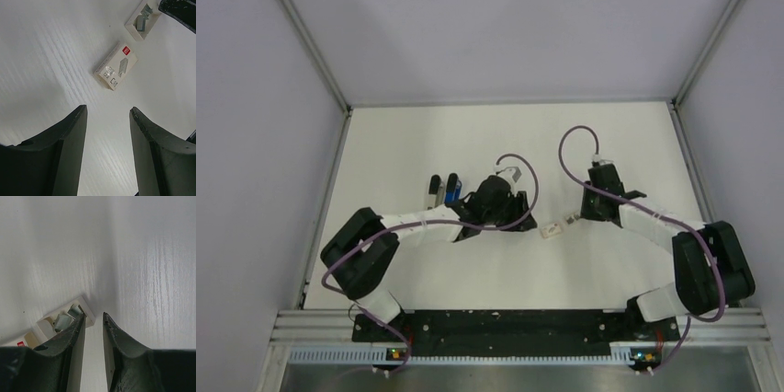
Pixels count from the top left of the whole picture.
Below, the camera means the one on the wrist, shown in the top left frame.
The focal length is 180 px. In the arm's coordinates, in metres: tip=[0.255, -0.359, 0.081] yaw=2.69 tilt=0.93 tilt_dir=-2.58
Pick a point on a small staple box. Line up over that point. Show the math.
Small staple box: at (116, 65)
Spot straight below the gripper: (76, 100)
Gap right in the image ≈ 0.044 m
Gap up in the image ≈ 0.039 m
Image right, in the arm's axes = (cos(yaw), sin(yaw)) = (cos(2.69), sin(2.69)) = (-0.900, 0.436)
Image up, in the arm's axes = (-sin(yaw), cos(yaw)) = (-0.436, -0.900)
Move = gap right × image right + gap up × image up = 0.044 × (-0.900, 0.436) + 0.039 × (-0.436, -0.900) = (-0.057, -0.016) m
Target = tip + move = (0.255, -0.359) + (-0.057, -0.016) = (0.198, -0.375) m
Distance to move = √((-0.057)² + (-0.016)²) = 0.059 m
Lined up before the move (within 0.02 m)? 0.059 ≥ 0.02, so no
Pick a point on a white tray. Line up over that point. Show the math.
White tray: at (152, 4)
Spot straight below the gripper: (76, 100)
Gap right in the image ≈ 0.106 m
Gap up in the image ≈ 0.120 m
Image right, in the arm's axes = (cos(yaw), sin(yaw)) = (cos(2.69), sin(2.69)) = (-0.900, 0.436)
Image up, in the arm's axes = (-sin(yaw), cos(yaw)) = (-0.436, -0.900)
Move = gap right × image right + gap up × image up = 0.106 × (-0.900, 0.436) + 0.120 × (-0.436, -0.900) = (-0.148, -0.062) m
Target = tip + move = (0.255, -0.359) + (-0.148, -0.062) = (0.107, -0.421) m
Distance to move = √((-0.148)² + (-0.062)²) = 0.160 m
Lined up before the move (within 0.02 m)? 0.160 ≥ 0.02, so no
